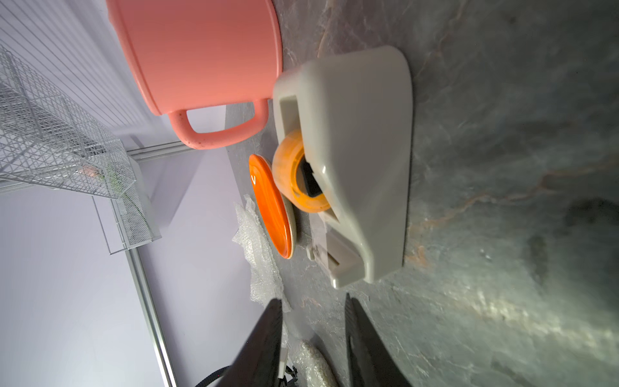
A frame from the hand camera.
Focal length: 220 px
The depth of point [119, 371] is 67.8cm.
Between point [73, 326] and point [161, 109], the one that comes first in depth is point [161, 109].
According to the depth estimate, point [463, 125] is 8.3cm from the camera.
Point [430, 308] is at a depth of 12.2cm.
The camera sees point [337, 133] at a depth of 8.4cm.
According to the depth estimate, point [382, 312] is 16.6cm from the camera.
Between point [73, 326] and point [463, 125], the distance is 104.5cm.
